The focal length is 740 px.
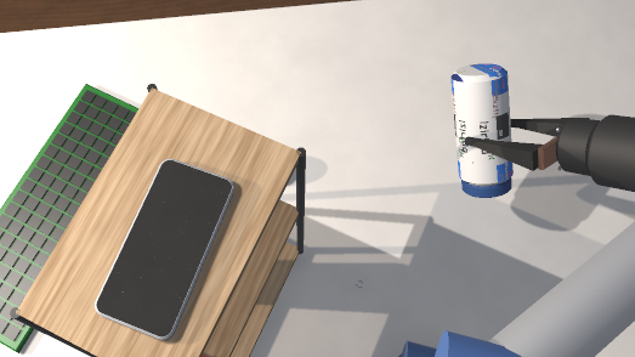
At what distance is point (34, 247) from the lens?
957 millimetres

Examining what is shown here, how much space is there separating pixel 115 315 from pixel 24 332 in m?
0.39

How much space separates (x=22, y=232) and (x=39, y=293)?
1.266 ft

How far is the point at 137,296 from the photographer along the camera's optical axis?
60.3 cm

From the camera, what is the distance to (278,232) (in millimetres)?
804

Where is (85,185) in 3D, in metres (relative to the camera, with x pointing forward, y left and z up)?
(0.986, 0.315, -0.010)

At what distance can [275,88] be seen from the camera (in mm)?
1063

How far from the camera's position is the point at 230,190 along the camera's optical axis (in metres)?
0.64

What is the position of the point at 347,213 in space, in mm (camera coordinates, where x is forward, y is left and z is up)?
(1000, -40, -46)

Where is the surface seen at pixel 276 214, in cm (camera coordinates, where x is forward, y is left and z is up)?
(81.1, 4.6, -3.9)

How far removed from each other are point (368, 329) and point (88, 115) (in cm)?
48.2

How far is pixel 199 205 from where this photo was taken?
2.072 ft

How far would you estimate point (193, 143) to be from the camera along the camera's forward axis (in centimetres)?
66.0

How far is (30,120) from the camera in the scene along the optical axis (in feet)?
3.40

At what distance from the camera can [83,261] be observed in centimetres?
62.0
